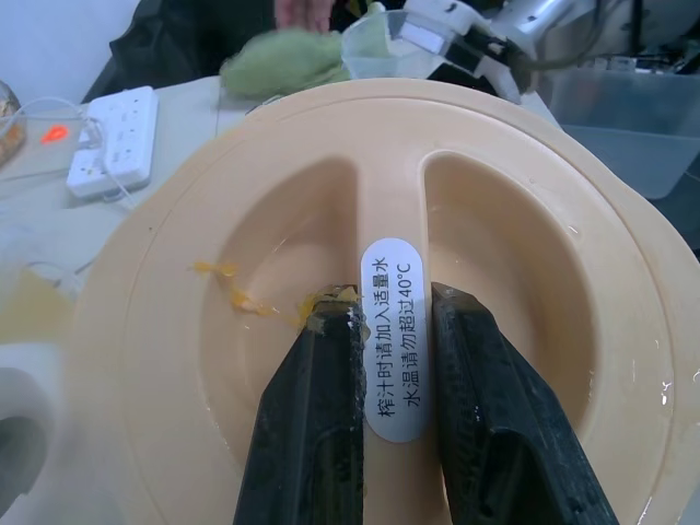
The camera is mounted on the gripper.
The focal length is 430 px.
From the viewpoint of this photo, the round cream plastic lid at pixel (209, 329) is 0.10 meters away.
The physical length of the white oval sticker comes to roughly 0.04 meters.
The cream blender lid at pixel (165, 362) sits 0.09 meters from the camera.
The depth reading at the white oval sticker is 0.09 meters.
